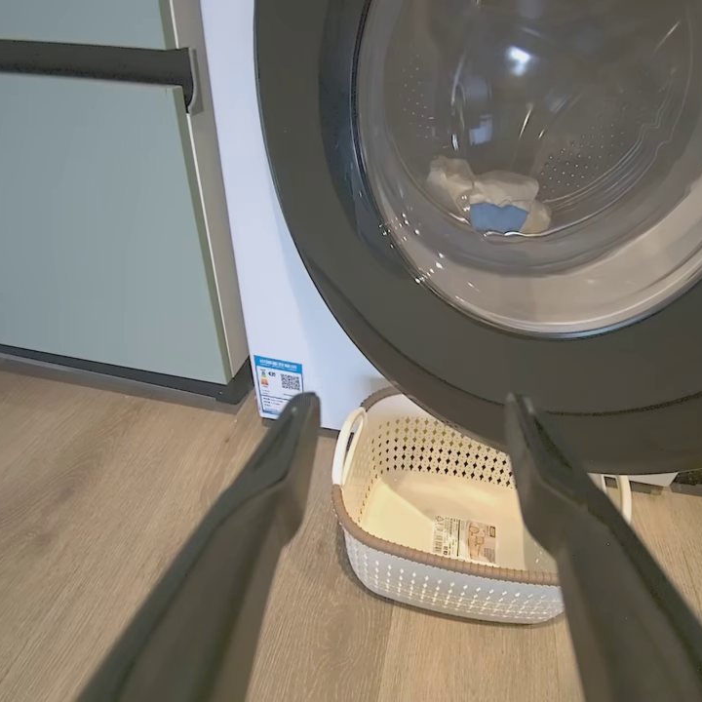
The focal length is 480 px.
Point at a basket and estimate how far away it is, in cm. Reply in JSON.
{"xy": [409, 559], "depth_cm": 42.7}
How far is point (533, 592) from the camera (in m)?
0.442
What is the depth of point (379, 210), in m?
0.462
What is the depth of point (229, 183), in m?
0.499
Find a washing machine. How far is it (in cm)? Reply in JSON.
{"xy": [522, 159], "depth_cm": 46.0}
